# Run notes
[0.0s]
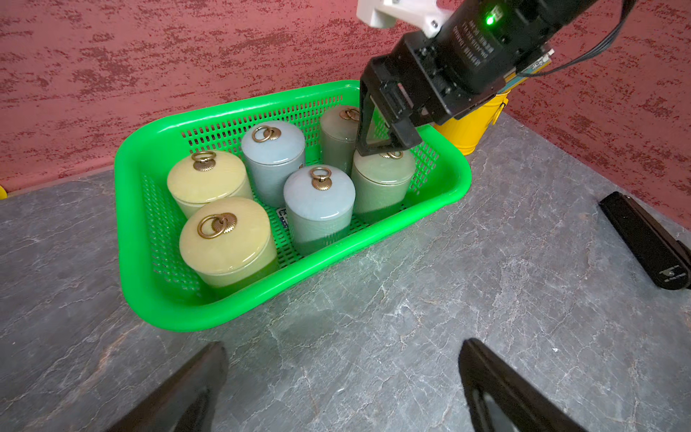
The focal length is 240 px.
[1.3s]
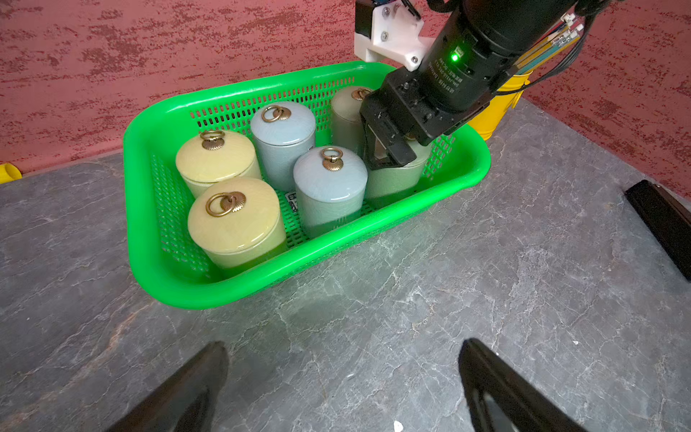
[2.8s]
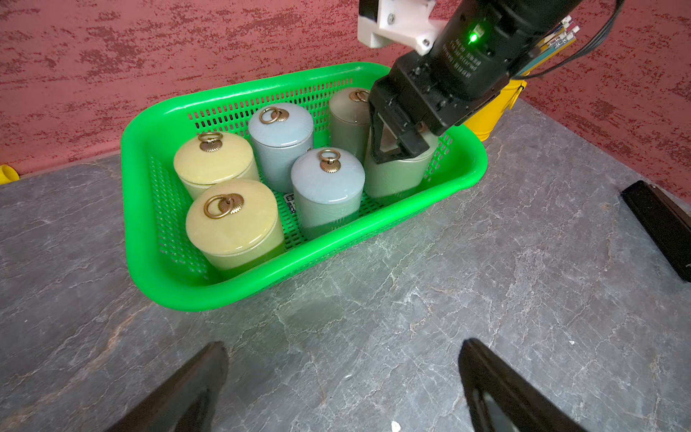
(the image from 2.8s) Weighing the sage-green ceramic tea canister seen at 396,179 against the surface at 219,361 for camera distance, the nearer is the surface at 219,361.
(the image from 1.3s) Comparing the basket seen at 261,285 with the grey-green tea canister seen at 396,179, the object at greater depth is the grey-green tea canister.
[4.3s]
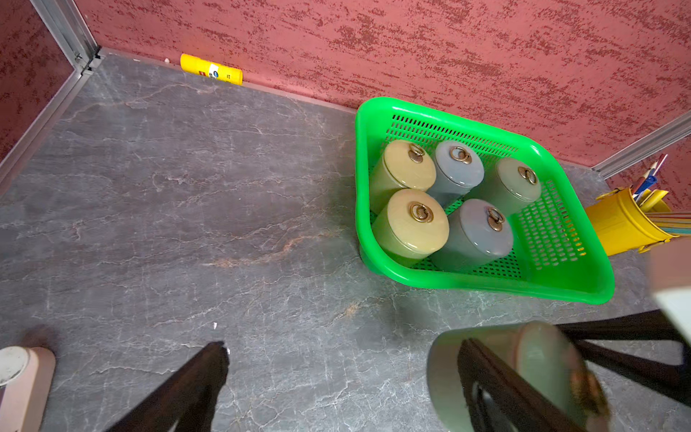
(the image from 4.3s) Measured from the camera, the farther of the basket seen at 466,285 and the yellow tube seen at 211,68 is the yellow tube.
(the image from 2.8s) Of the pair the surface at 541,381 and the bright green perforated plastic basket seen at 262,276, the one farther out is the surface at 541,381.
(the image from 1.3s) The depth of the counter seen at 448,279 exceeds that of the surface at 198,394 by 22 centimetres.
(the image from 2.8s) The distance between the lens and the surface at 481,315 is 28 centimetres.
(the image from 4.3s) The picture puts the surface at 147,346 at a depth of 24 centimetres.
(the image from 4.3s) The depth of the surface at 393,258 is 30 centimetres.
